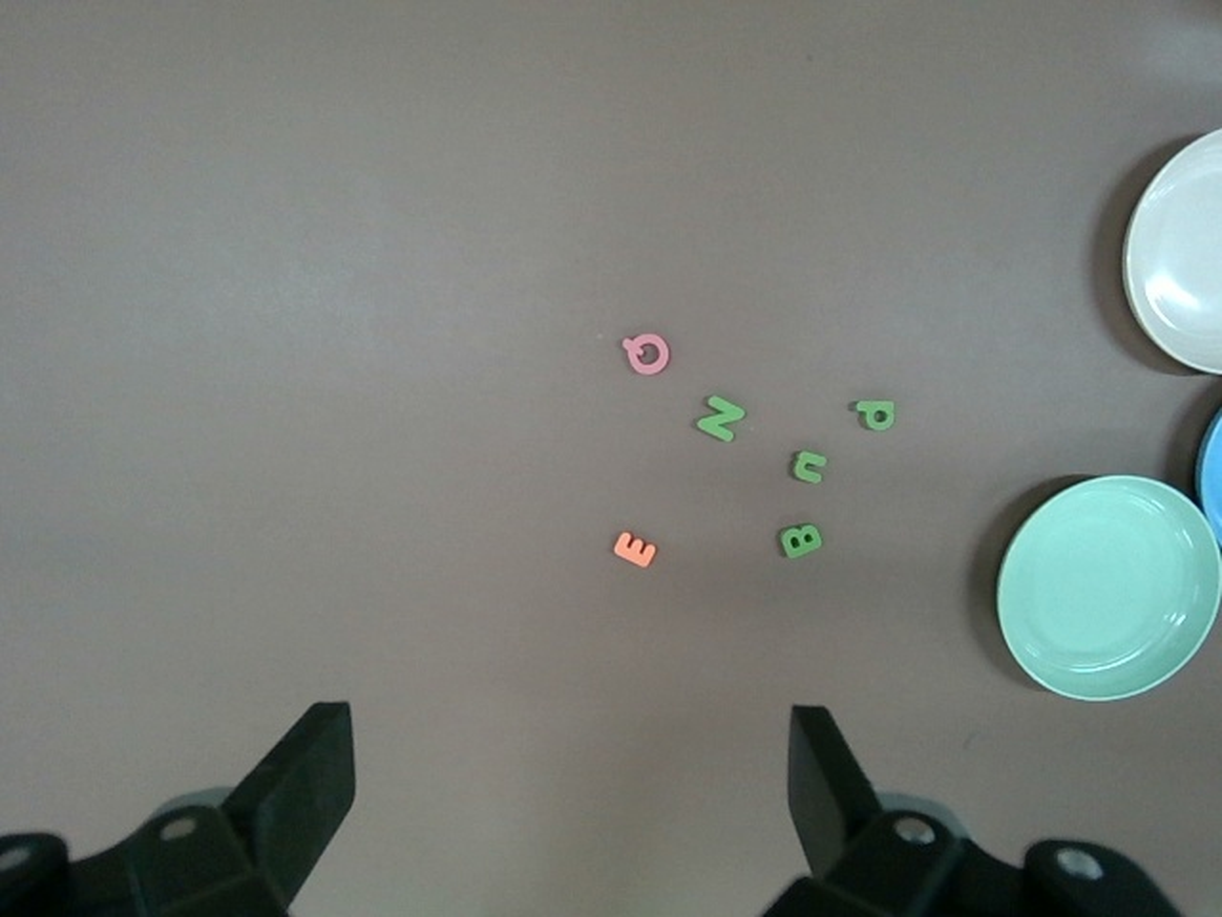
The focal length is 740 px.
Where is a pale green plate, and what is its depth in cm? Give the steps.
Location: (1110, 583)
Endpoints: (1110, 476), (1110, 698)
Span in the image = 698 - 476 = 222 px
Actual span ≈ 19.6 cm
Distance = focal length × actual span / span in the image = 740 × 19.6 / 222 = 65.3 cm
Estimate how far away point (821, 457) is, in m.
0.627
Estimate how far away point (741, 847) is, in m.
0.668
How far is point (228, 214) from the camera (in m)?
0.577
